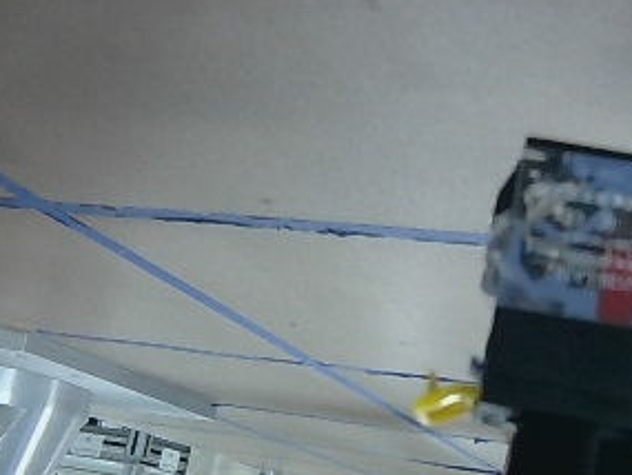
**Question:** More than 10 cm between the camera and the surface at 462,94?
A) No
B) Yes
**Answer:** B

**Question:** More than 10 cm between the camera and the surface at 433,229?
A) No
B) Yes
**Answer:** B

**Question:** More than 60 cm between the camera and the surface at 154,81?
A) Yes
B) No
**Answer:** B

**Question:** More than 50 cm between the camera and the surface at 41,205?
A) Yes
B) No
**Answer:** B

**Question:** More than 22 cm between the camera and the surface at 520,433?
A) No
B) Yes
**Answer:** A

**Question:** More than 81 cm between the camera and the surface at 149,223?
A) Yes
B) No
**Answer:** B

